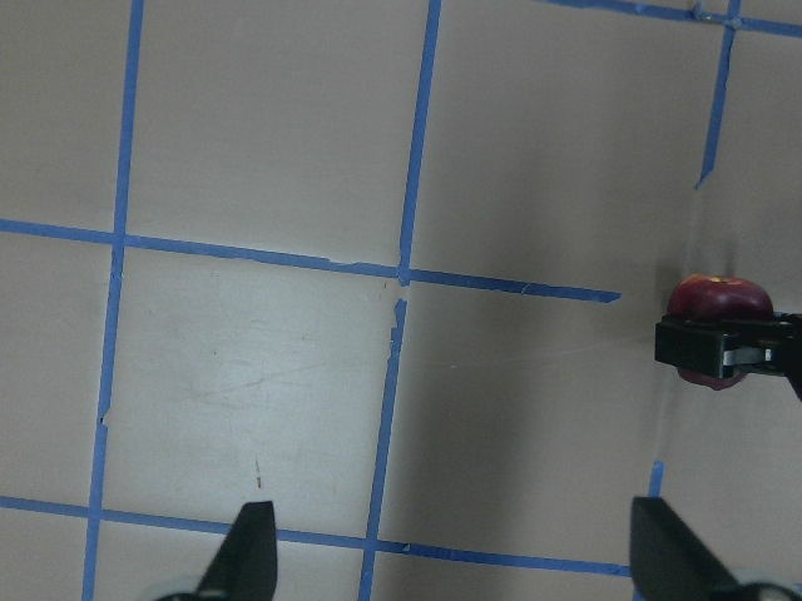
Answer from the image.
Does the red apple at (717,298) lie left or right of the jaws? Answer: right
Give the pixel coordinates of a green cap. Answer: I don't see a green cap.
